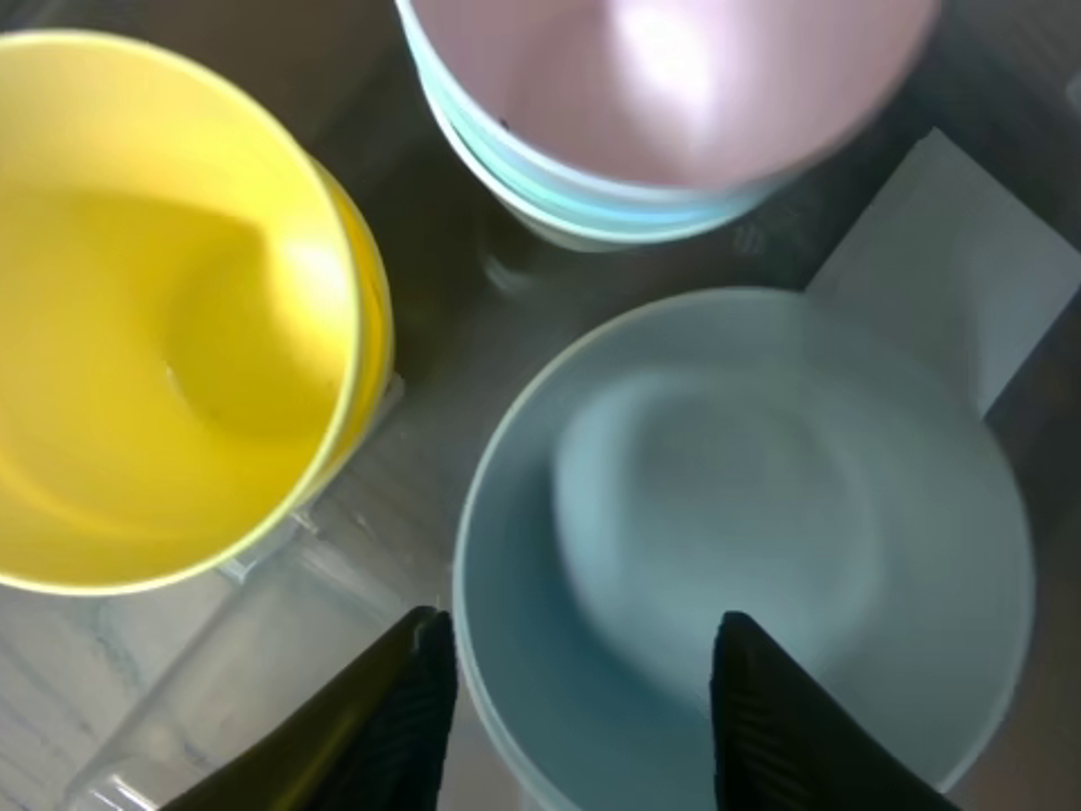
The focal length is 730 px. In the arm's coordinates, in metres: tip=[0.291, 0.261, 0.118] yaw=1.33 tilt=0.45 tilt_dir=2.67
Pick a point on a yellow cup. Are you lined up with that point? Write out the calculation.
Yellow cup: pixel (127, 305)
Going straight down, the gripper lands at: (532, 530)
Error right in the picture ≈ -0.091 m
Error up in the picture ≈ 0.056 m
Picture right, in the arm's axes = (cos(yaw), sin(yaw)) = (cos(1.33), sin(1.33)) = (0.238, 0.971)
Picture up, in the arm's axes = (-sin(yaw), cos(yaw)) = (-0.971, 0.238)
Move = error right * picture right + error up * picture up = -0.091 * (0.238, 0.971) + 0.056 * (-0.971, 0.238) = (-0.076, -0.075) m
Goal = tip + move = (0.291, 0.261) + (-0.076, -0.075) = (0.215, 0.186) m
Length of the move = sqrt((-0.076)^2 + (-0.075)^2) = 0.107 m
Lined up (within 0.02 m)? 0.107 >= 0.02, so no
